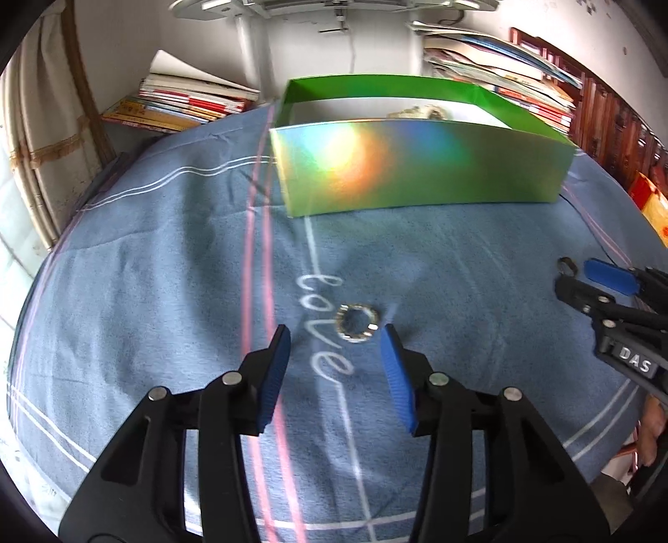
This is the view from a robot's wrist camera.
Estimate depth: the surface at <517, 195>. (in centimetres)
19 cm.
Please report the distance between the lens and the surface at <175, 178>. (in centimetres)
25 cm.
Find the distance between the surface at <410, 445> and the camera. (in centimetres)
9 cm.
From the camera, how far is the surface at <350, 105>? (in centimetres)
29 cm.
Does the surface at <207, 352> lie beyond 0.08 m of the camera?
Yes.
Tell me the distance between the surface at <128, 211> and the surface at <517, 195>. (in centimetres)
42 cm.
